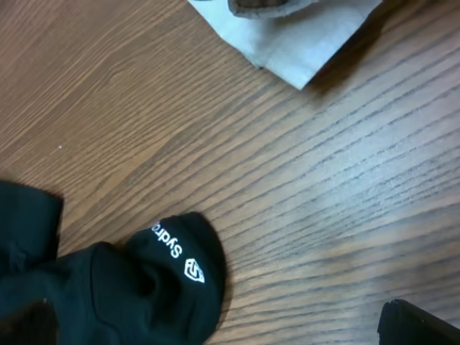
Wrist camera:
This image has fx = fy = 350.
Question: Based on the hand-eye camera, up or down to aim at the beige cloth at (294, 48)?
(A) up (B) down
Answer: A

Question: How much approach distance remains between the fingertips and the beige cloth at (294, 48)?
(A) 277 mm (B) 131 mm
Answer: B

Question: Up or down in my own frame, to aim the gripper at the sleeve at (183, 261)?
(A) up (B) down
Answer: B

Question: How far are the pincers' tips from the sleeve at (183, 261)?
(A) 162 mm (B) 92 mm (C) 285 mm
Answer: A

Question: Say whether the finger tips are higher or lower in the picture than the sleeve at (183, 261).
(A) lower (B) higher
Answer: A

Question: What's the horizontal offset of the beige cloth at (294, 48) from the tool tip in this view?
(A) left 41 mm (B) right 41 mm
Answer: B

